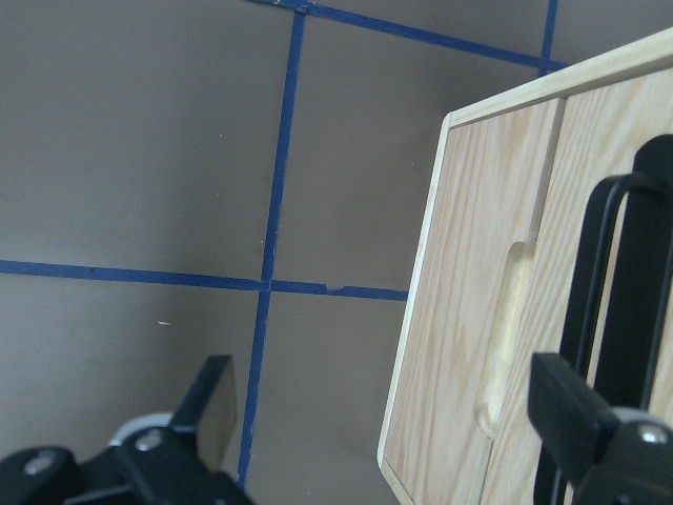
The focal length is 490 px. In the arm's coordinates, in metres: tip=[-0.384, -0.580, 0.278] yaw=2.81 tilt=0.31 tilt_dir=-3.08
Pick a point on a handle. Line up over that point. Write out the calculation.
Handle: at (610, 316)
Spot straight below the gripper: (275, 269)
Error right in the picture ≈ 0.118 m
Error up in the picture ≈ 0.002 m
Picture right, in the arm's axes = (cos(yaw), sin(yaw)) = (cos(2.81), sin(2.81)) = (-0.946, 0.326)
Picture up, in the arm's axes = (-sin(yaw), cos(yaw)) = (-0.326, -0.946)
Move = error right × picture right + error up × picture up = 0.118 × (-0.946, 0.326) + 0.002 × (-0.326, -0.946) = (-0.112, 0.037) m
Target = tip + move = (-0.384, -0.580) + (-0.112, 0.037) = (-0.496, -0.543) m
Length of the move = √((-0.112)² + 0.037²) = 0.118 m
Lined up before moving (within 0.02 m)? 0.118 ≥ 0.02, so no
